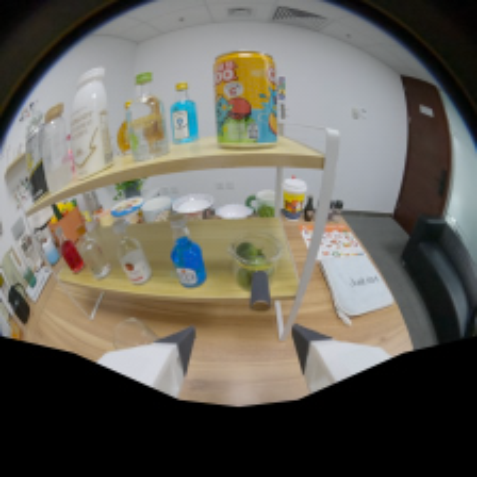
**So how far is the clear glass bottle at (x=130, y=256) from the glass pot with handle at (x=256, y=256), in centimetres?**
Measured in 3D, the distance from the clear glass bottle at (x=130, y=256) to the glass pot with handle at (x=256, y=256) is 16.2 centimeters.

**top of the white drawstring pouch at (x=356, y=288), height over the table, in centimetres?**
The top of the white drawstring pouch at (x=356, y=288) is 2.1 centimeters above the table.

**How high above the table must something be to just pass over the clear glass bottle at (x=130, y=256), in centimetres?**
Measured up from the table, the highest point of the clear glass bottle at (x=130, y=256) is at 25.4 centimeters.

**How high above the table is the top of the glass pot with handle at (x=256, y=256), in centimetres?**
The top of the glass pot with handle at (x=256, y=256) is 21.4 centimeters above the table.

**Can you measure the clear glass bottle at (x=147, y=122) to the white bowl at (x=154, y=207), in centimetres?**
The estimated distance from the white bowl at (x=154, y=207) to the clear glass bottle at (x=147, y=122) is 57.0 centimeters.

